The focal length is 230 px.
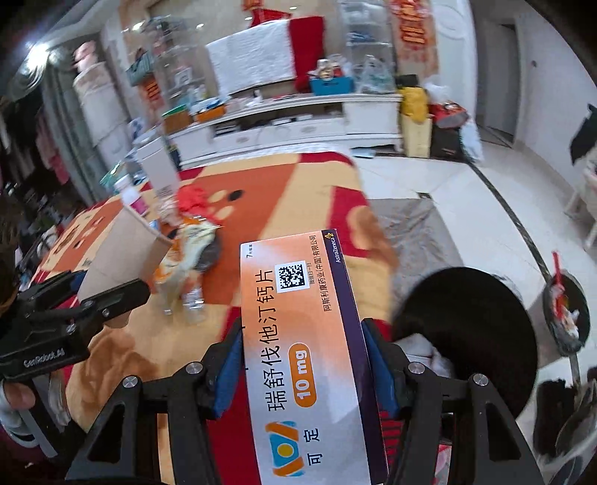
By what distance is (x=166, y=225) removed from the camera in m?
0.378

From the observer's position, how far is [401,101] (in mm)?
1219

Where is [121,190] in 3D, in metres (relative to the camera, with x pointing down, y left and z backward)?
(-0.173, 0.411, -0.391)

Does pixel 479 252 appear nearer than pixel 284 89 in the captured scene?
Yes

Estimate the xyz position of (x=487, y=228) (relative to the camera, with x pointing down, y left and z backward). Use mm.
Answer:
(-194, -975, -900)

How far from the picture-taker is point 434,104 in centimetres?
120.9

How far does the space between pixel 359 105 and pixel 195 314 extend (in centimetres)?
170.1

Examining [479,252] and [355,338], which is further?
[479,252]

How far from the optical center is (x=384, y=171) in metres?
1.364

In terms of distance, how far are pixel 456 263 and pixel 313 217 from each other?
800mm

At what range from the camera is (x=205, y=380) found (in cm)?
7.0

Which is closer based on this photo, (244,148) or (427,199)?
(427,199)

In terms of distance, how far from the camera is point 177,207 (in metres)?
0.335

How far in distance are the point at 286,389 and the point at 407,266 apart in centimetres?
86.3

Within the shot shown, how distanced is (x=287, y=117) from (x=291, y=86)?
0.341m

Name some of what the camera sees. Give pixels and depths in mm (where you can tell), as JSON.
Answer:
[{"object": "medicine box", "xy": [304, 354], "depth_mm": 93}, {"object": "cup", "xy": [123, 254], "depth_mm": 122}, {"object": "black bin", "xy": [470, 335]}]

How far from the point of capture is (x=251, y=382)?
0.089 metres

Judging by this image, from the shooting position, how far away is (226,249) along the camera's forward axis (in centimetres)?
29.7
